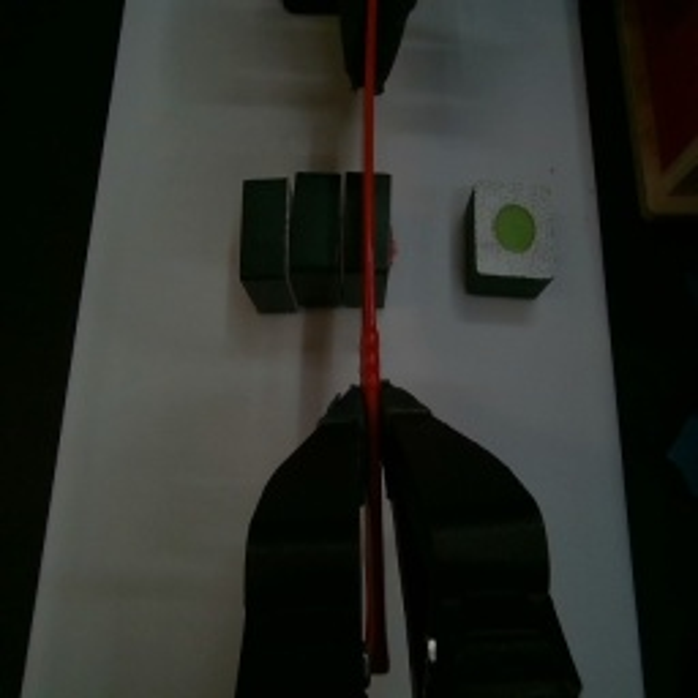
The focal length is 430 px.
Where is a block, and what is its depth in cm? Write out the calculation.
Pixel: (511, 252)
Endpoints: (467, 239), (552, 239)
Size in the image = 552 − 467 = 85 px
True size ≈ 4.1 cm
Distance = focal length × true size / size in the image = 430 × 4.1 / 85 = 20.7 cm
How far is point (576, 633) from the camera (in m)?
0.192
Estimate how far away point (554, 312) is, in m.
0.221
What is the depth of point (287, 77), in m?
0.250
